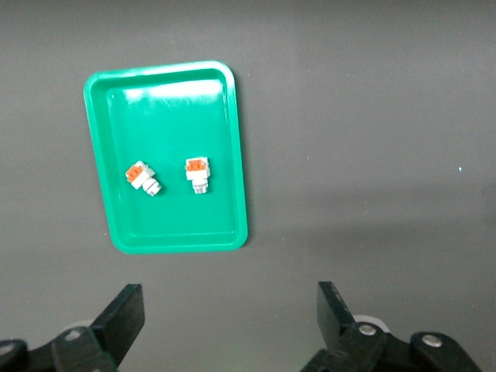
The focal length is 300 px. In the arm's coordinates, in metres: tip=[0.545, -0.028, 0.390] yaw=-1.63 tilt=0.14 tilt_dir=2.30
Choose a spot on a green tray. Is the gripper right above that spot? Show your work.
Green tray: at (160, 116)
Spot straight below the gripper: (266, 182)
Offset right in the picture ≈ -0.188 m
Offset up in the picture ≈ 0.123 m
Picture right, in the arm's axes = (cos(yaw), sin(yaw)) = (cos(-1.63), sin(-1.63)) = (-0.059, -0.998)
Picture up, in the arm's axes = (-sin(yaw), cos(yaw)) = (0.998, -0.059)
Move = offset right × picture right + offset up × picture up = -0.188 × (-0.059, -0.998) + 0.123 × (0.998, -0.059) = (0.134, 0.180) m
New position = tip + move = (0.545, -0.028) + (0.134, 0.180) = (0.679, 0.152) m
Distance to move = √(0.134² + 0.180²) = 0.224 m
Lined up (within 0.02 m)? 0.224 ≥ 0.02, so no
